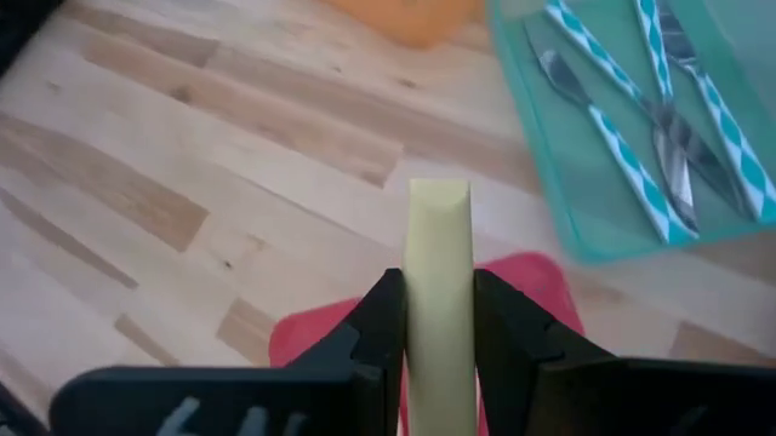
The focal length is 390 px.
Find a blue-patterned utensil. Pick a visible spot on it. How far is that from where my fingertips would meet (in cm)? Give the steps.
Where the fingertips would meet: pixel (430, 288), depth ≈ 10.9 cm
Blue-patterned utensil: pixel (674, 231), depth ≈ 28.1 cm
Forward = object depth − fingertip depth = 28.1 − 10.9 = 17.2 cm
Right of the fingertips ≈ 19.4 cm
Down from the fingertips ≈ -1.1 cm
Total distance = √(forward² + right² + down²) = √(17.2² + 19.4² + (-1.1)²) = 26.0 cm
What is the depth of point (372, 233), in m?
0.33
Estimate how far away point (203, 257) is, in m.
0.36
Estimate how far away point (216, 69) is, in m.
0.43
